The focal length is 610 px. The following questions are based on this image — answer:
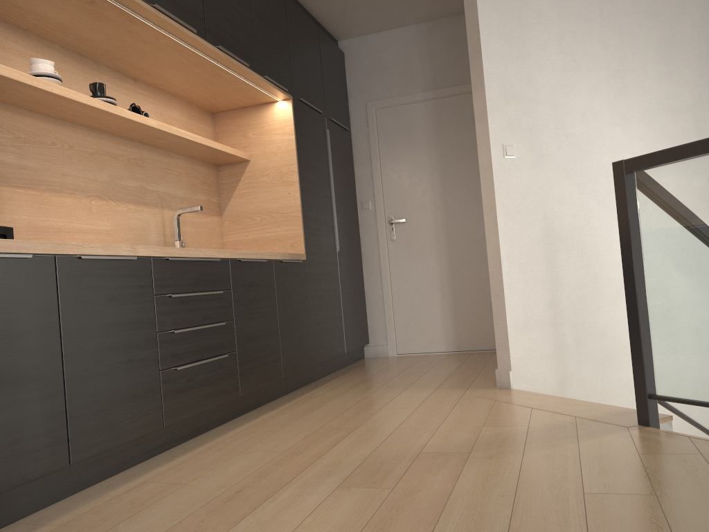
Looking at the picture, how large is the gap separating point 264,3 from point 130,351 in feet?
8.01

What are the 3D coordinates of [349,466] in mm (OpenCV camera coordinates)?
(-18, 690, 2113)

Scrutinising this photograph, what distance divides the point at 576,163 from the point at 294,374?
82.7 inches

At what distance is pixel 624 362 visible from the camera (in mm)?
3616

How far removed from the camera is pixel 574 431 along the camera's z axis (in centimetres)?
230

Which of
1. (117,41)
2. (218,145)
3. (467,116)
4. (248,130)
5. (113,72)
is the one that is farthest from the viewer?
(467,116)

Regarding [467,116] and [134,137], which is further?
[467,116]

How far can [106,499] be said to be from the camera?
78.0 inches

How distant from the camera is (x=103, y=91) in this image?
2922 mm

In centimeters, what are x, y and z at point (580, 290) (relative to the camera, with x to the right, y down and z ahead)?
(129, 14, 350)

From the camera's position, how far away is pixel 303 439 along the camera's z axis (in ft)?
8.35

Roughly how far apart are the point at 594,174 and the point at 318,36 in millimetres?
2312

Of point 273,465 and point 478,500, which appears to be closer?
point 478,500

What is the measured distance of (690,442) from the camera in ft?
6.71

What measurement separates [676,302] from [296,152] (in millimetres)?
2566

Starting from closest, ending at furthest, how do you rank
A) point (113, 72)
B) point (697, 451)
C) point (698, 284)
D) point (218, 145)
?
point (697, 451)
point (698, 284)
point (113, 72)
point (218, 145)

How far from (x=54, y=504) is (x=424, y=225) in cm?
357

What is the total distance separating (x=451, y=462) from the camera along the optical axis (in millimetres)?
2061

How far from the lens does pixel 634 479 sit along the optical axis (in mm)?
1749

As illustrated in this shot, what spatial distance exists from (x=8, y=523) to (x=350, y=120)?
406cm

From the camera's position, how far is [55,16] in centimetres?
263

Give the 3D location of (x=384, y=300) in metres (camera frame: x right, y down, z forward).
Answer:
(0.25, 0.29, 5.11)
